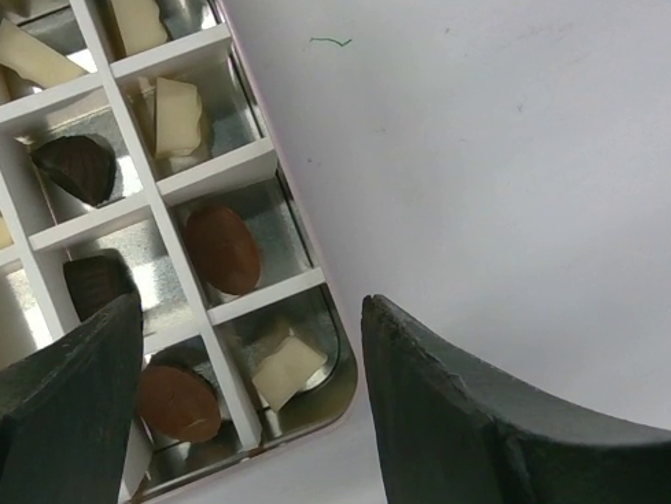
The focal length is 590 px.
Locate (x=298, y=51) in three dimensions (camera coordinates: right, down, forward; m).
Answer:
(-0.016, -0.082, 0.242)

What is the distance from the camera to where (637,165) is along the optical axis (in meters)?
0.267

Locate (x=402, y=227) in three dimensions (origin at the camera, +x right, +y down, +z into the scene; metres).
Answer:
(0.027, -0.010, 0.251)

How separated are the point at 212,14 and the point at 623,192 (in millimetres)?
187

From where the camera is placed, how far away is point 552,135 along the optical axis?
26.0 cm

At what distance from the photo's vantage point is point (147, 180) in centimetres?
18.3

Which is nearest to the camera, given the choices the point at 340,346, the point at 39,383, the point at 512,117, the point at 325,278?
the point at 39,383

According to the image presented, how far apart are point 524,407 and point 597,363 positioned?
0.203 meters

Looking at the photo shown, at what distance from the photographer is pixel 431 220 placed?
253 millimetres

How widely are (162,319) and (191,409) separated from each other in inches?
1.44

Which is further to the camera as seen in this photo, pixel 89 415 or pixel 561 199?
pixel 561 199

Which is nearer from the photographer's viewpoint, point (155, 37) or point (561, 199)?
point (155, 37)

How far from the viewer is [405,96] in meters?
0.250

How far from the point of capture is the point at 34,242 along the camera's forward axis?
0.178 meters

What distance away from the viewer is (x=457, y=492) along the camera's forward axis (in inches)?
3.23

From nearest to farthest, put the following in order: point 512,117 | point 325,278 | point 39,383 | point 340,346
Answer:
1. point 39,383
2. point 325,278
3. point 340,346
4. point 512,117

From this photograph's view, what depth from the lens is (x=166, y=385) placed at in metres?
0.206

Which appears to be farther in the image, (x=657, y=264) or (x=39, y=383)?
(x=657, y=264)

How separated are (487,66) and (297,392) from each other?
15.4cm

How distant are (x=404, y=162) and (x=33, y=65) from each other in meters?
0.149

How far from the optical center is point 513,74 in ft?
0.843

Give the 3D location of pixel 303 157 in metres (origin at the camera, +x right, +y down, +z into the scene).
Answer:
(-0.014, -0.039, 0.244)

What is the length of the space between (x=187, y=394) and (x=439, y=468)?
138 millimetres
